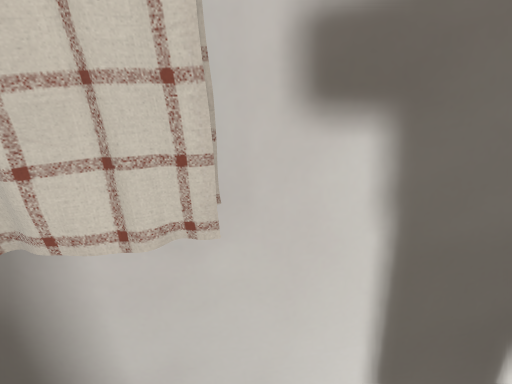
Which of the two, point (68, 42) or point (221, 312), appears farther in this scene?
point (221, 312)

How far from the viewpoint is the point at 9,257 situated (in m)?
0.33

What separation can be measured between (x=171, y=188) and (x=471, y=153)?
329 millimetres

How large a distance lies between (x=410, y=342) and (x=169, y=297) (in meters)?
0.37

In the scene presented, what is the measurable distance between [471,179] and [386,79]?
6.51 inches

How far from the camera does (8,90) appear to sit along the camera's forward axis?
0.603 feet

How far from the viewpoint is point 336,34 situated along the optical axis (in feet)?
0.88

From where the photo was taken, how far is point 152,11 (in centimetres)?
17.7

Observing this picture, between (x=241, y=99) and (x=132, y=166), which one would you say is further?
(x=241, y=99)

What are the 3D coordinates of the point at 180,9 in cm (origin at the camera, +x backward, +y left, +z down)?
(-17.7, 4.7, -11.3)

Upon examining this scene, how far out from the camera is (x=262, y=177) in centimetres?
31.5

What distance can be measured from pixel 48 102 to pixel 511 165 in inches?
18.18

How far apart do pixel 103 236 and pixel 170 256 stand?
0.12 meters

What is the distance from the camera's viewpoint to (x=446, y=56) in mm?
282

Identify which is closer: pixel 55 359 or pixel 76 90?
pixel 76 90

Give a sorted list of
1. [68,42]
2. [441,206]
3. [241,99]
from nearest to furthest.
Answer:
[68,42]
[241,99]
[441,206]

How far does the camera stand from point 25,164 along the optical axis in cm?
20.5

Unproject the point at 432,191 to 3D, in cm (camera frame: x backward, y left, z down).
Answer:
(-33.8, -21.0, -0.1)

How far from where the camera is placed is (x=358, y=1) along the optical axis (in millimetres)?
258

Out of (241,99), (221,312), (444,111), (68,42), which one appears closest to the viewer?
(68,42)

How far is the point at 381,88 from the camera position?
11.37 inches

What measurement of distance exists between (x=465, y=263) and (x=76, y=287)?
19.88 inches

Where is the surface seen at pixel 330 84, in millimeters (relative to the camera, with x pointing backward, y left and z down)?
(-284, -74, -107)
